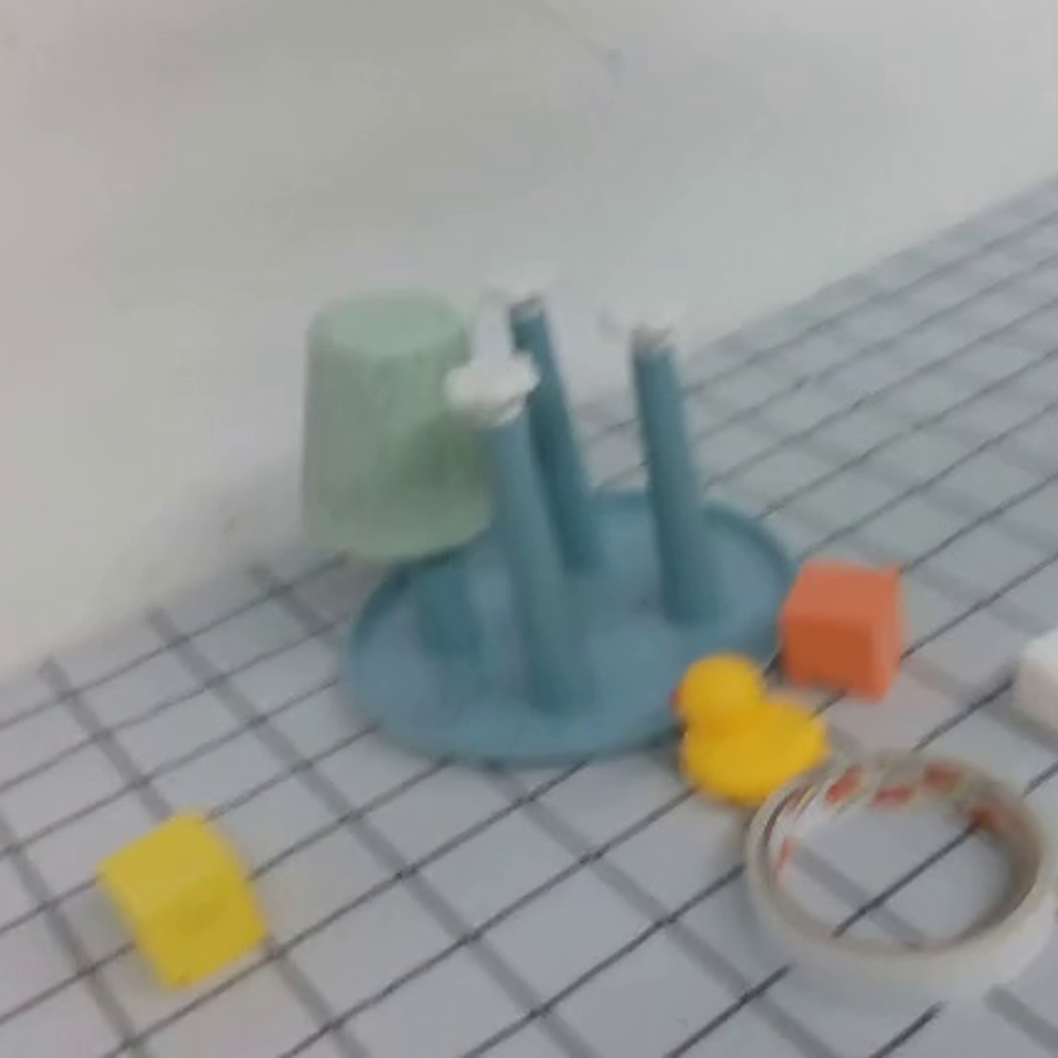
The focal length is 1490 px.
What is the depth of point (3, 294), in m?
0.619
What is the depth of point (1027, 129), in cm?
103.5
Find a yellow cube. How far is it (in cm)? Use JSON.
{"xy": [173, 884], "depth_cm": 47.5}
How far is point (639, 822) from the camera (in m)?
0.527
